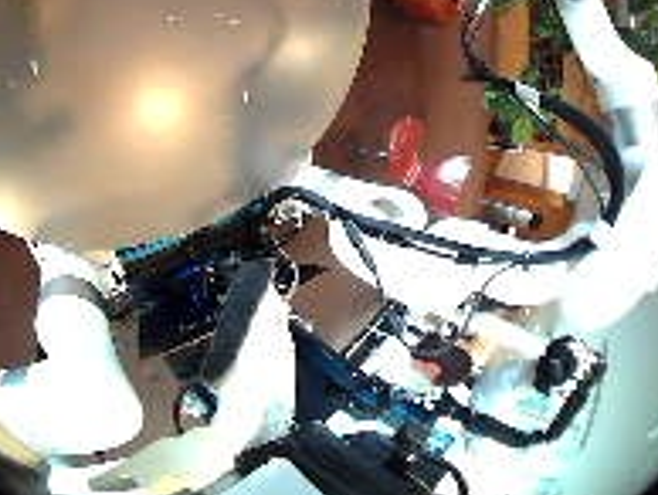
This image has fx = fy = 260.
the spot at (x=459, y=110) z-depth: 3010 mm
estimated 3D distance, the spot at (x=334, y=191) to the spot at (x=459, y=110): 3608 mm
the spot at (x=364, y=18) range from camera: 405 mm
